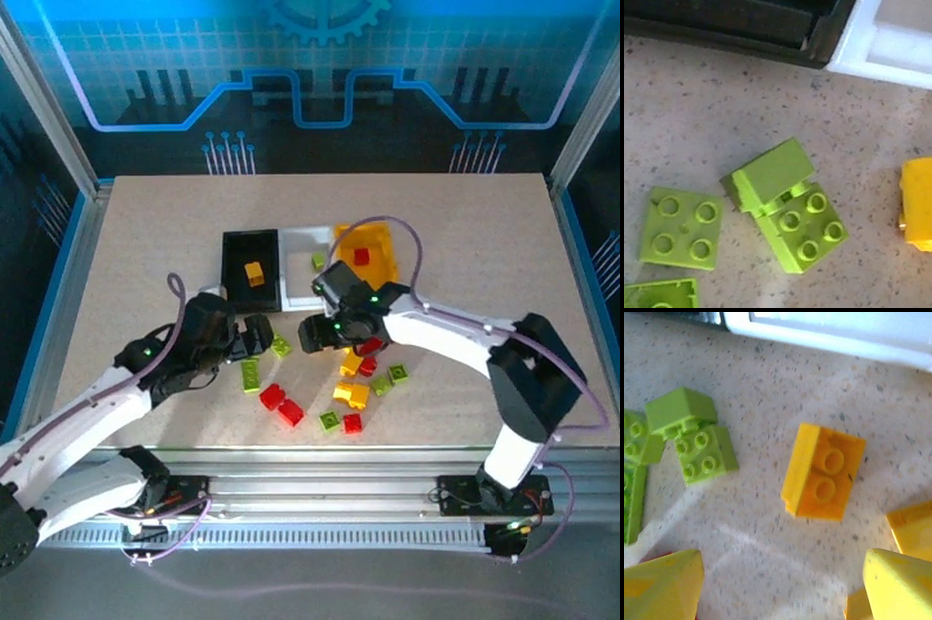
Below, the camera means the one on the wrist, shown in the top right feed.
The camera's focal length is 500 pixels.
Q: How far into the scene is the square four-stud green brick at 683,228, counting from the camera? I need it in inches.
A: 8.2 inches
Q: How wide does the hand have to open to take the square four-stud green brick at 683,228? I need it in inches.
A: 1.3 inches
